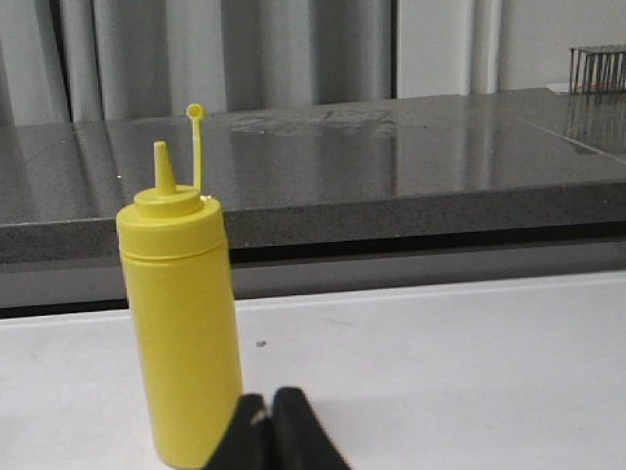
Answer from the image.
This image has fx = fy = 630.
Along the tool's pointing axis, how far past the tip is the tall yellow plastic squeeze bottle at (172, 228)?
The tall yellow plastic squeeze bottle at (172, 228) lies ahead of the gripper tips, along the gripper axis, by 22 centimetres.
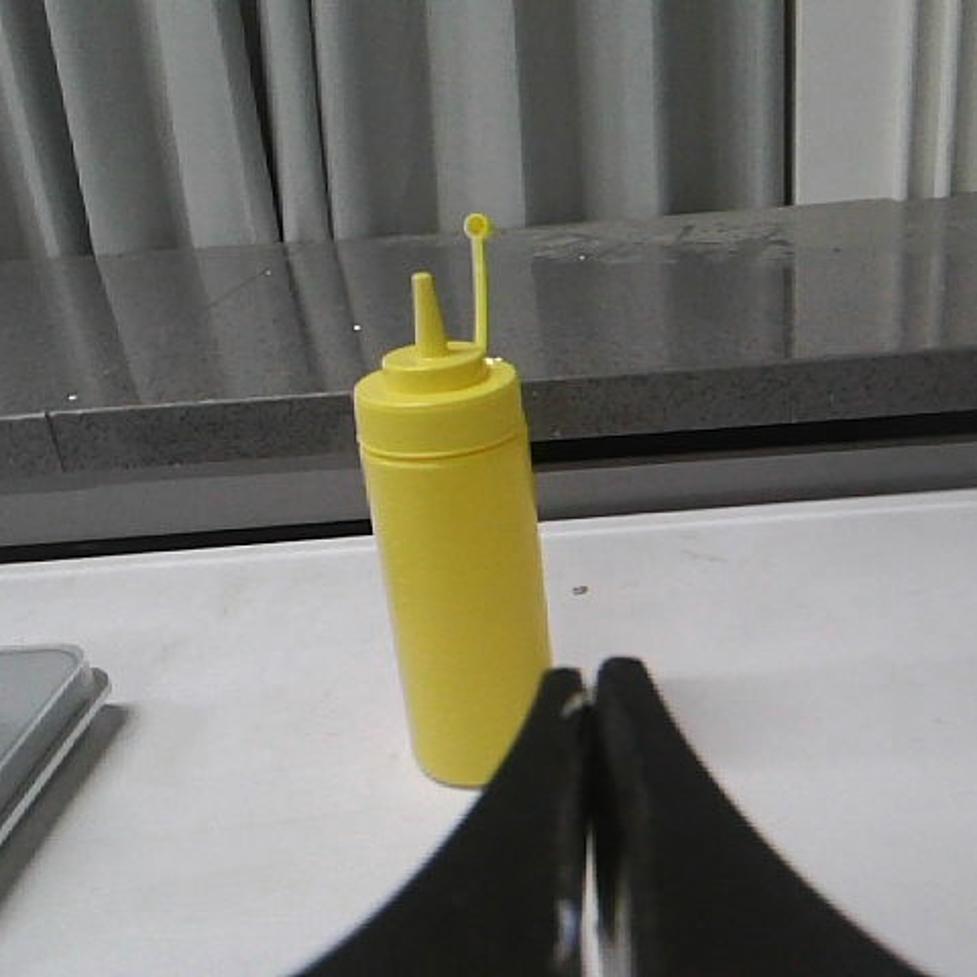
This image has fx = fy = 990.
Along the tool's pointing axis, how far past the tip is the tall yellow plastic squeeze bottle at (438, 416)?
The tall yellow plastic squeeze bottle at (438, 416) lies ahead of the gripper tips, along the gripper axis, by 22 centimetres.
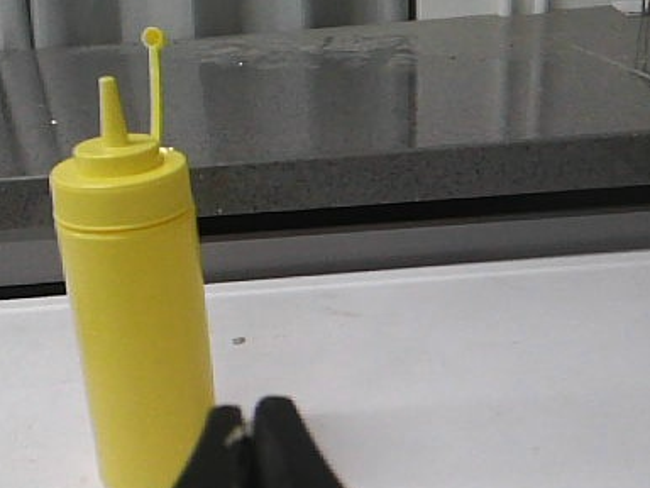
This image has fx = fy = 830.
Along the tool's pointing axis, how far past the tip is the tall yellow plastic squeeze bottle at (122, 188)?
The tall yellow plastic squeeze bottle at (122, 188) lies ahead of the gripper tips, along the gripper axis, by 22 centimetres.
